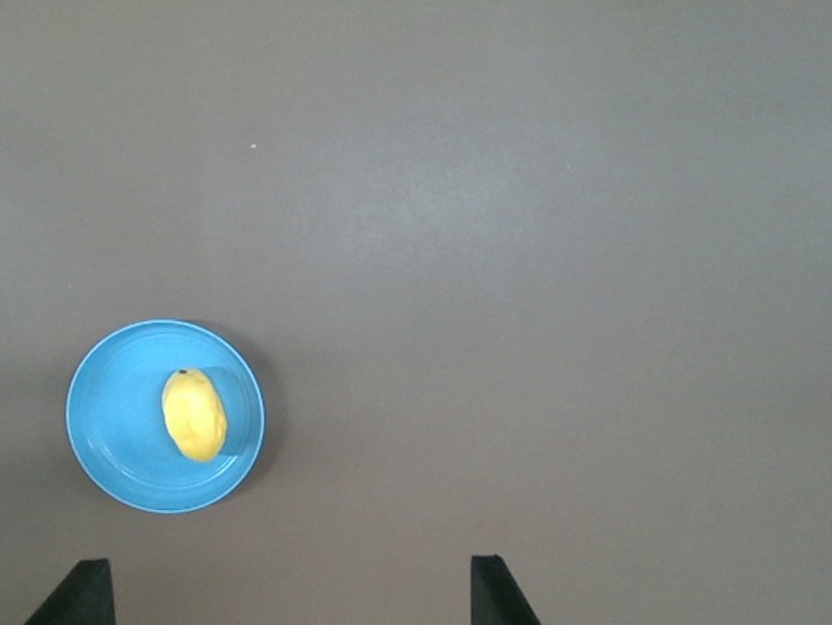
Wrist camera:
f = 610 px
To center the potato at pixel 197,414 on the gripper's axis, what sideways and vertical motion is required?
Move 11.0 cm left and 5.0 cm down.
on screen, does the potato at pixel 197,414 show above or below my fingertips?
In the photo, the potato at pixel 197,414 is above the fingertips.
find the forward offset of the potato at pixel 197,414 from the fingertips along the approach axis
39.6 cm ahead.
